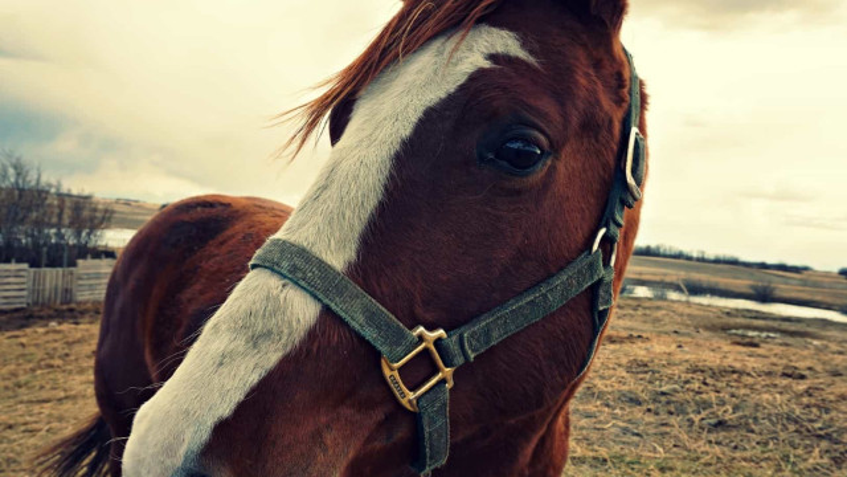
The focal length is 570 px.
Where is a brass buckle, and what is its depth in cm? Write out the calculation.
Location: (430, 383)
Edge pixels: (399, 400), (441, 329)
Apparent size = √((441 − 399)² + (400 − 329)²) = 82 px
True size ≈ 5.8 cm
Depth = focal length × true size ÷ apparent size = 570 × 5.8 ÷ 82 = 40.3 cm
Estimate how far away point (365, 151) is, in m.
0.410
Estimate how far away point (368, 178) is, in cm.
40.3
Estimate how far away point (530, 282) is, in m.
0.431
